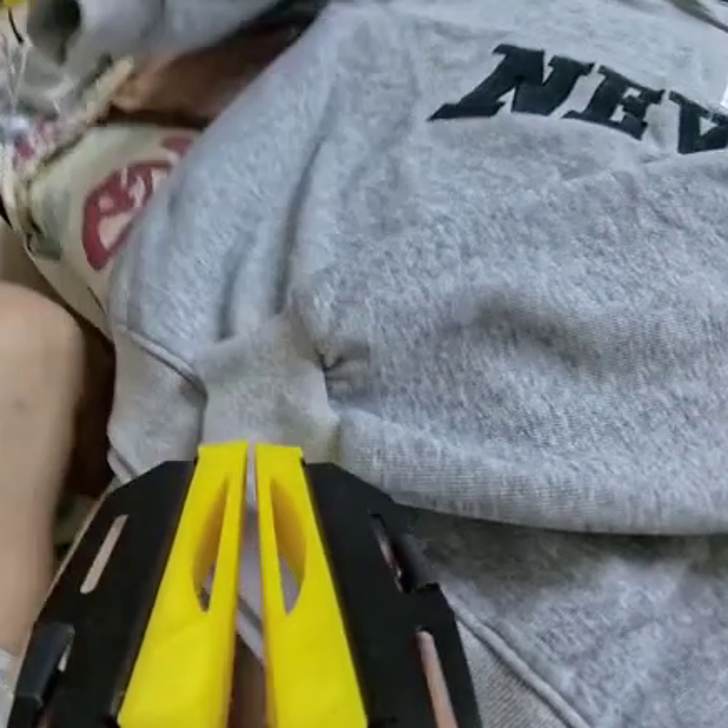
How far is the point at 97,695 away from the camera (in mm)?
47

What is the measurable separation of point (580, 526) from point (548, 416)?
0.182 ft

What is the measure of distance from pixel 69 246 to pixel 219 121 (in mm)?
203

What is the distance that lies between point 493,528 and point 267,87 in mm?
403

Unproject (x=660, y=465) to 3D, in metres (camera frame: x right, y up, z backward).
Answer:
(0.133, -0.037, -0.189)

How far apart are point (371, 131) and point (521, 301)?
20.9 centimetres

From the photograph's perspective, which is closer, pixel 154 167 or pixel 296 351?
pixel 296 351

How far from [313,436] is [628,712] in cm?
19.1

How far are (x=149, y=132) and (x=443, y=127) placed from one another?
1.060 feet

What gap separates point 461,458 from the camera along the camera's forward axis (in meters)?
0.187

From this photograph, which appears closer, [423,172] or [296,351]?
[296,351]

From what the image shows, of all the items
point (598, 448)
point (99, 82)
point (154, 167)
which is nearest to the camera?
point (598, 448)

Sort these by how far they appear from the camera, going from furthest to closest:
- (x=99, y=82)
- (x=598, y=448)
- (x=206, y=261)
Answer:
(x=99, y=82), (x=206, y=261), (x=598, y=448)

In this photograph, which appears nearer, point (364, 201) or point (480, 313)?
point (480, 313)

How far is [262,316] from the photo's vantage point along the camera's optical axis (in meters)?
0.280

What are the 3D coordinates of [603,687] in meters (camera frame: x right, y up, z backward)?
(0.110, -0.125, -0.158)

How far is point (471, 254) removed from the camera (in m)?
0.254

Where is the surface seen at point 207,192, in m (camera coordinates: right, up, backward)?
(-0.115, 0.137, -0.347)

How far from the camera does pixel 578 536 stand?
0.185 metres

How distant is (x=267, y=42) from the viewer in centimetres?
46.0

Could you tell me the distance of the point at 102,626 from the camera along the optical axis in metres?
0.058

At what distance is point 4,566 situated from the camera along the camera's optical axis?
267 millimetres

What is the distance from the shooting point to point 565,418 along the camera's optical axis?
21.3cm
